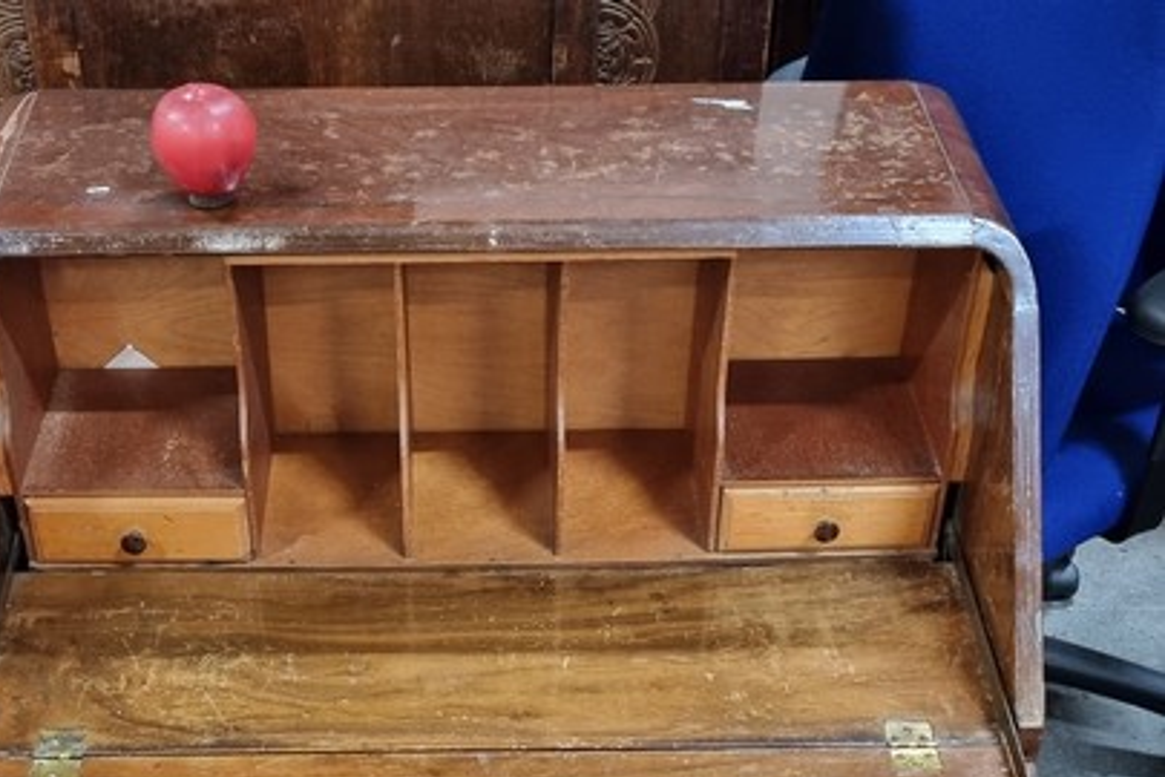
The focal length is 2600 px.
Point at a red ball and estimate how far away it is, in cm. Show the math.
Location: (205, 139)
Endpoints: (188, 84), (222, 202)
Apparent size = sqrt((222 - 188)**2 + (202 - 84)**2) = 123 px
Physical size ~ 8.1 cm
Distance from the camera = focal length * physical size / apparent size = 2600 * 8.1 / 123 = 171.2 cm
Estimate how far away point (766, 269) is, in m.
1.902
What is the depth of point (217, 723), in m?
1.785
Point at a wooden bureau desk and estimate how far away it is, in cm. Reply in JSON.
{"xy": [484, 683], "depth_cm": 181.0}
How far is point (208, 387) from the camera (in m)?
1.964
